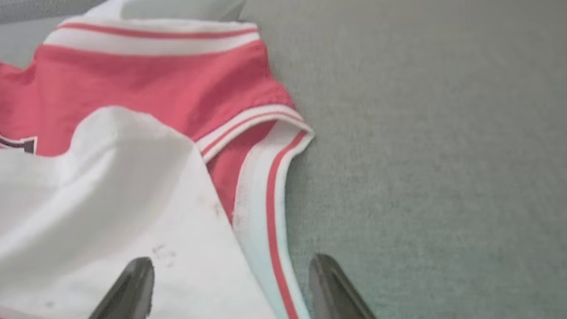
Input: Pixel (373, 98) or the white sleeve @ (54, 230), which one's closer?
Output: The white sleeve @ (54, 230).
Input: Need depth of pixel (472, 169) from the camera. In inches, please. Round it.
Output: 8 inches.
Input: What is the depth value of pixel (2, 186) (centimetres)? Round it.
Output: 14 centimetres.
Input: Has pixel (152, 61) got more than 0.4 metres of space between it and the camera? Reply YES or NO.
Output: NO.
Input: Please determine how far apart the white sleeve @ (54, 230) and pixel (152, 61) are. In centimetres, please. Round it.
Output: 12 centimetres.
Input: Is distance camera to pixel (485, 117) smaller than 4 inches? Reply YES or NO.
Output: NO.
